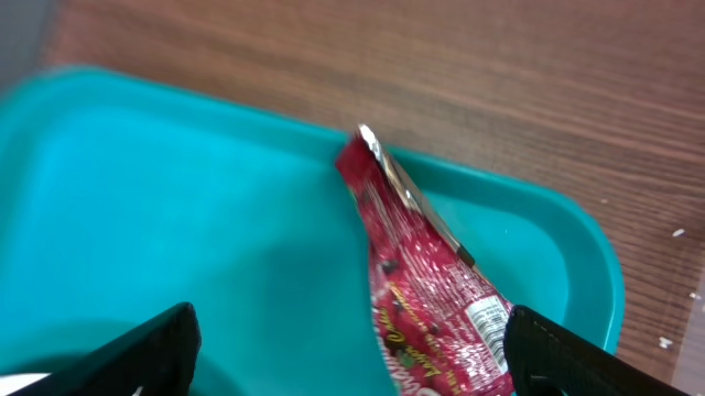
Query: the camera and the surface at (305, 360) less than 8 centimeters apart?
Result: no
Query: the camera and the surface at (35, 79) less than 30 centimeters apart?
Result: yes
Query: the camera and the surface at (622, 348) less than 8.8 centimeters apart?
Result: no
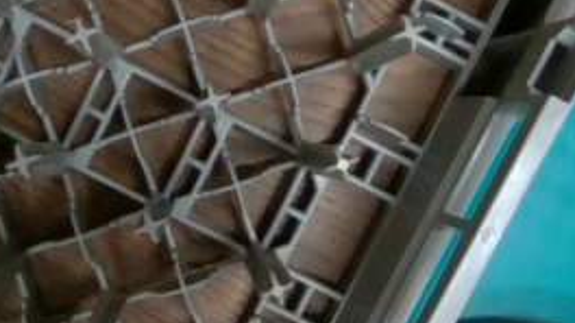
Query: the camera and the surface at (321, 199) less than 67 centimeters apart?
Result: yes
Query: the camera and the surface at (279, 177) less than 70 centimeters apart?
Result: yes
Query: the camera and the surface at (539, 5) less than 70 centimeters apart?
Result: yes
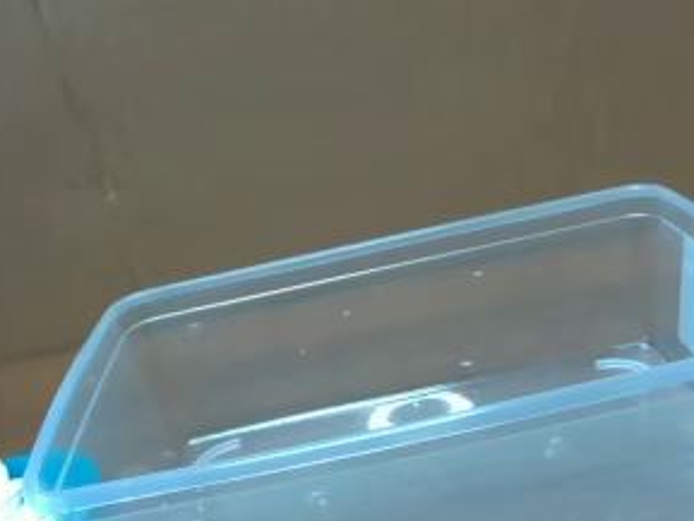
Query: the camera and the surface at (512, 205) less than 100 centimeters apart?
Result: yes
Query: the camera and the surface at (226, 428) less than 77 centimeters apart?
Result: yes
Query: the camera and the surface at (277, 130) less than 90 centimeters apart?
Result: yes
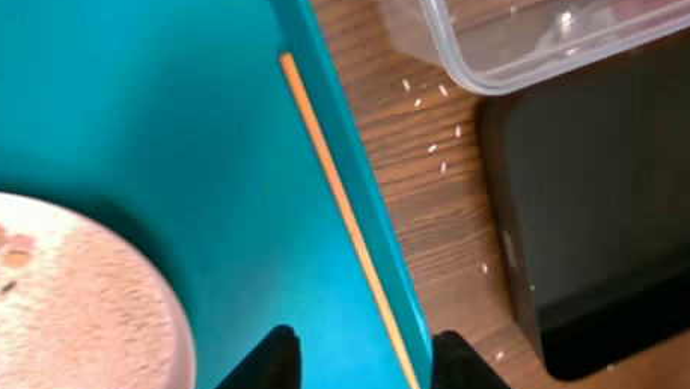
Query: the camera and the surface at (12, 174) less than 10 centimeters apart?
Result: no
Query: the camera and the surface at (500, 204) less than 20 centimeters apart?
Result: no
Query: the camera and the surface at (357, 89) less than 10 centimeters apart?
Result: no
